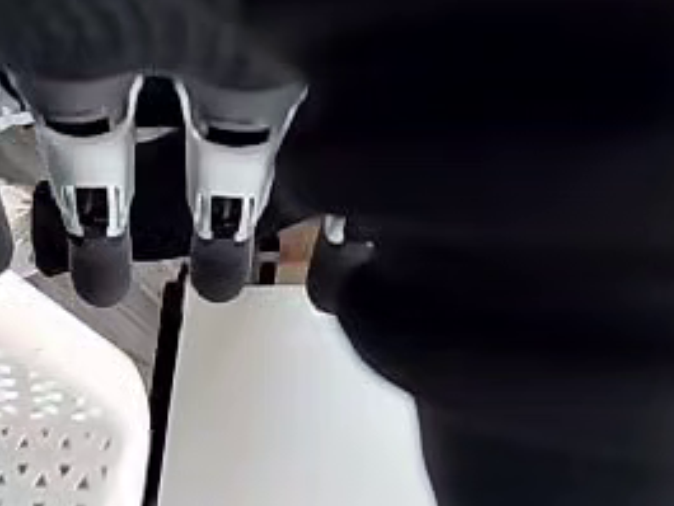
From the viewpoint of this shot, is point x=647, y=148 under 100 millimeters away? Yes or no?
Yes
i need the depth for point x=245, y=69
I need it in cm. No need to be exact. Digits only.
9
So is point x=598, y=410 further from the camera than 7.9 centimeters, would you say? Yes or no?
No
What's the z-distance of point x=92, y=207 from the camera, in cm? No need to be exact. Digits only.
15
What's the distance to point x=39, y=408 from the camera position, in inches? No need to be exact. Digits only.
10
